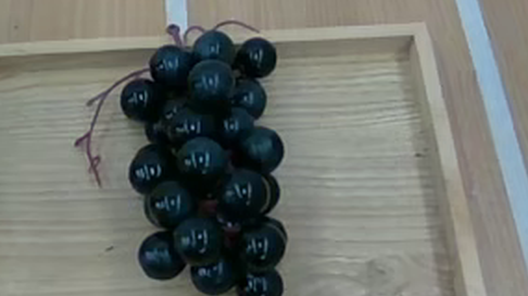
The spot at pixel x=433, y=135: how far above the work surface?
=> Its height is 2.0 cm.
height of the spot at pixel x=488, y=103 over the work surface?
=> Its height is 0.0 cm.
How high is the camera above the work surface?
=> The camera is at 32.9 cm.
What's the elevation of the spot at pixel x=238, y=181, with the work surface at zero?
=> It's 6.2 cm up.
